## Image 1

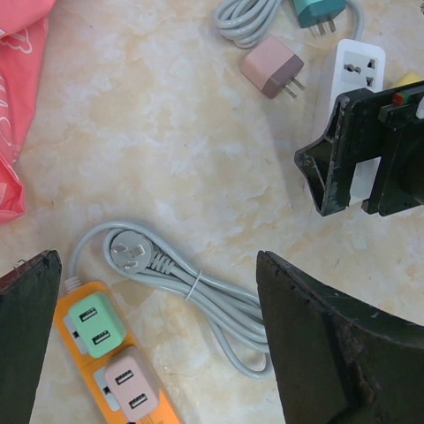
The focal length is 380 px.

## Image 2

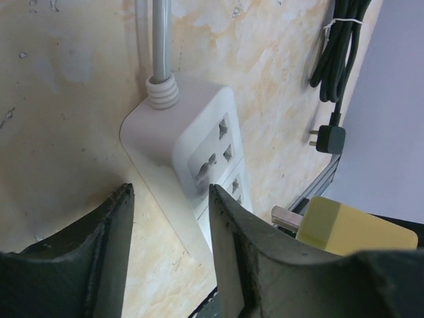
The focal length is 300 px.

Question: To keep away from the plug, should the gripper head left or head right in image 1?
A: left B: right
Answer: B

